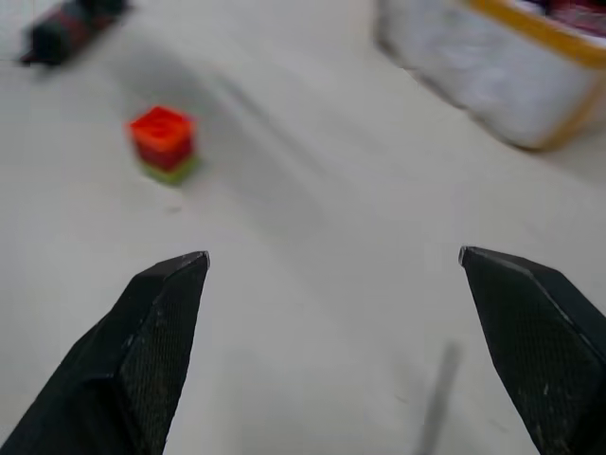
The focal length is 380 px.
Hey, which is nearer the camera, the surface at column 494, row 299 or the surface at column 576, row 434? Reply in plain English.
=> The surface at column 576, row 434 sits closer.
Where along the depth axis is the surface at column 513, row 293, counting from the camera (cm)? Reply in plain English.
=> About 7.9 cm.
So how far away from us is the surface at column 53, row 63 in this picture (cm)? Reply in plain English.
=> It's roughly 33.1 cm from the lens.
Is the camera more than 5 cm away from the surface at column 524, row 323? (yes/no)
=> yes
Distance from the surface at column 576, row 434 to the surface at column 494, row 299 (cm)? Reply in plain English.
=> I get 3.1 cm.
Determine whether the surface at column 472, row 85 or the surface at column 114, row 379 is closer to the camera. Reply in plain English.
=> The surface at column 114, row 379 is closest.
